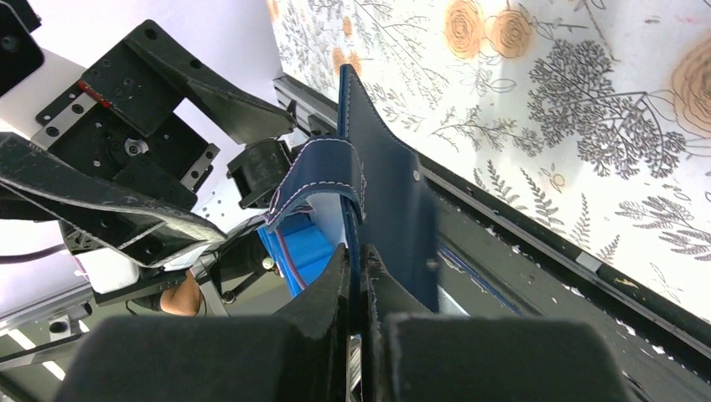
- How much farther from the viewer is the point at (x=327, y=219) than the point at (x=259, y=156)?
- About 354 mm
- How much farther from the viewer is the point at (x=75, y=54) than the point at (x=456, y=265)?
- About 218 mm
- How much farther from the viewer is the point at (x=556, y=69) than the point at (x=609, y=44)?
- About 27 mm
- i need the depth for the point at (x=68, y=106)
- About 220 mm
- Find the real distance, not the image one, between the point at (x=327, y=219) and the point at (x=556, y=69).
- About 626 mm
